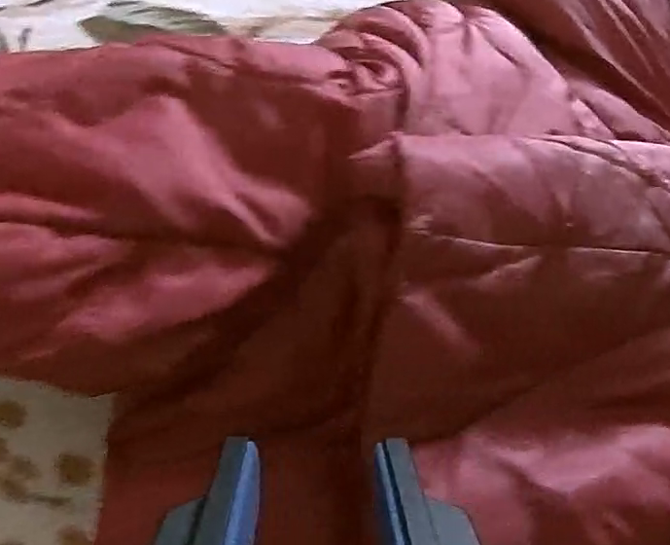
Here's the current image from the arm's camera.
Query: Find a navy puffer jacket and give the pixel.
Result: I don't see any navy puffer jacket in this image.
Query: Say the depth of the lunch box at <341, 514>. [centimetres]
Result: I'd need a view that shows the lunch box, and this one doesn't.
